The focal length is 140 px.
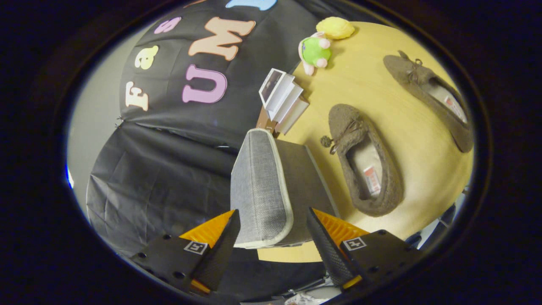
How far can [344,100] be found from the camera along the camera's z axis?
291 millimetres

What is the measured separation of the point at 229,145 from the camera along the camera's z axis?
113.3 centimetres

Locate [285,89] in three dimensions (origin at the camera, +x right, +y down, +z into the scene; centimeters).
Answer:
(3.8, -27.5, 42.9)

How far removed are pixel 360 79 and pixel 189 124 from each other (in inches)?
44.32

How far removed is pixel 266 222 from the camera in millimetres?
163

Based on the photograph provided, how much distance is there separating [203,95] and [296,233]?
1028 mm

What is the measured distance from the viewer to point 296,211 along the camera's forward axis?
0.656 feet

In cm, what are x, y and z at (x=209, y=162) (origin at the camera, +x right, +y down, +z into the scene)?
(-49.6, 4.4, 97.8)

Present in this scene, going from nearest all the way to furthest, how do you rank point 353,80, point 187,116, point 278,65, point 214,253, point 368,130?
point 214,253 < point 368,130 < point 353,80 < point 278,65 < point 187,116

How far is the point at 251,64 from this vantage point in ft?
2.17

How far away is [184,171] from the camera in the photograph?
0.82 meters

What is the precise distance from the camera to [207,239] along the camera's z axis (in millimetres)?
79

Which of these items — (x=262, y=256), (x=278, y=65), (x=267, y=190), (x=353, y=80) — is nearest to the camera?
(x=267, y=190)

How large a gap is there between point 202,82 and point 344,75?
858 mm

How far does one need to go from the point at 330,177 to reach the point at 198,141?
1085 millimetres

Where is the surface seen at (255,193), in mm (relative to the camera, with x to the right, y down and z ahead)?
(-27, 60, 197)

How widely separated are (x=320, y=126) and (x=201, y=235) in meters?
0.38

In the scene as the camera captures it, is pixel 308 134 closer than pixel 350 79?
No

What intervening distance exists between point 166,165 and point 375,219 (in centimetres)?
111.3

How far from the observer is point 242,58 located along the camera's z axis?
0.62 m

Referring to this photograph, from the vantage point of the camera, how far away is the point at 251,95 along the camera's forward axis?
852mm

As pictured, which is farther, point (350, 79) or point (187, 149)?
point (187, 149)

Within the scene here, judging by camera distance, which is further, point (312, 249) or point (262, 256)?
point (262, 256)
